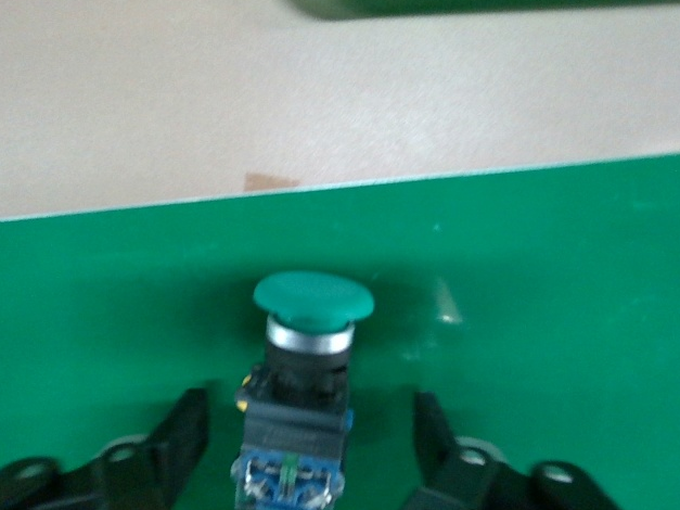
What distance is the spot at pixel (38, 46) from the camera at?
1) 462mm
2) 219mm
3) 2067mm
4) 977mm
2
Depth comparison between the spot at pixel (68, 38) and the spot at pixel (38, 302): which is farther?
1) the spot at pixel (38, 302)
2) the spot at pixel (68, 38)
2
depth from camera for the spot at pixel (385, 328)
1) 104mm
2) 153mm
2
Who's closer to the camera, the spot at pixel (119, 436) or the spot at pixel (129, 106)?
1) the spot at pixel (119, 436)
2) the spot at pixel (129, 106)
1
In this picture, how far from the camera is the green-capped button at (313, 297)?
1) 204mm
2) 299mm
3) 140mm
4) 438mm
3
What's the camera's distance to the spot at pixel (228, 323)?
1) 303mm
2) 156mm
2
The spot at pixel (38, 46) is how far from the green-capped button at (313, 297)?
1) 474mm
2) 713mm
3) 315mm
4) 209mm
4
